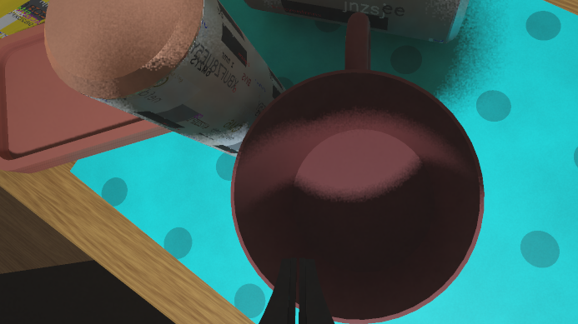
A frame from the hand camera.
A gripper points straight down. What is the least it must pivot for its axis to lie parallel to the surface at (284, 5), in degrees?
5

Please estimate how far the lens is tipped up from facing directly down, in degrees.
15

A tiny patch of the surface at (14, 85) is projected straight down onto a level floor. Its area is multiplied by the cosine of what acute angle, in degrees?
0

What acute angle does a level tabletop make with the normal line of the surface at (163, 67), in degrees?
45

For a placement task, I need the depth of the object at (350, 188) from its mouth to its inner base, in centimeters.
7.9

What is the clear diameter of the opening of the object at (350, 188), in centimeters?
9.0

